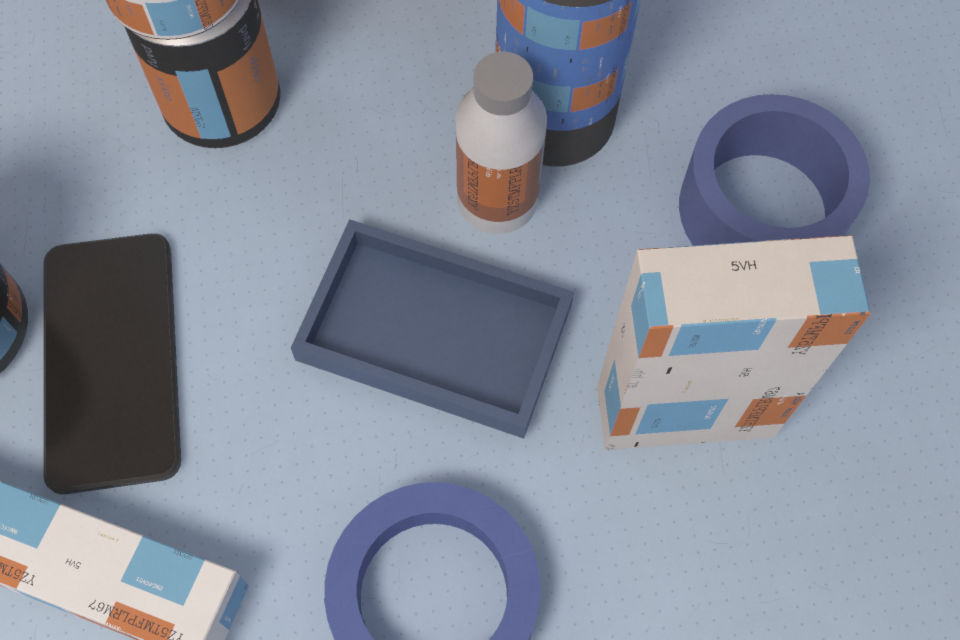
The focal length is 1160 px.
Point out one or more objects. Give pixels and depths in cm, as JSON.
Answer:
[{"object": "bottle", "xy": [500, 145], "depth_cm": 60.4}, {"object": "phone", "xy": [109, 365], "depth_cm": 64.3}]

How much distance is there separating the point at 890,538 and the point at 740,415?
110 mm

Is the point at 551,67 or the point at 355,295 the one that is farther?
the point at 355,295

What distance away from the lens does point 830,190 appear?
684mm

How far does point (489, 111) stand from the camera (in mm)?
589

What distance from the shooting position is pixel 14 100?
2.369 ft

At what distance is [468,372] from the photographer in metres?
0.649

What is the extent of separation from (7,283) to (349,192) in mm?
199

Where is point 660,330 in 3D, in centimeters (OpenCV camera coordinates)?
(7.5, 0.4, 48.2)

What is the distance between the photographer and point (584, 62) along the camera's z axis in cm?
61.1

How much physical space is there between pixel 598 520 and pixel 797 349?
0.160 m

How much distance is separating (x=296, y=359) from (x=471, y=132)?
162mm

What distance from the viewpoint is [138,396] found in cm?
63.6

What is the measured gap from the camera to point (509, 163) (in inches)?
24.23

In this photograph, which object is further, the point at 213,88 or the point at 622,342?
the point at 213,88

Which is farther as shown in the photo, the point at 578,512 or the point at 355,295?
the point at 355,295

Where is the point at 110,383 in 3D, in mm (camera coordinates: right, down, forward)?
(-204, 35, 639)

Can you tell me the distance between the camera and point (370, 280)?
671 millimetres
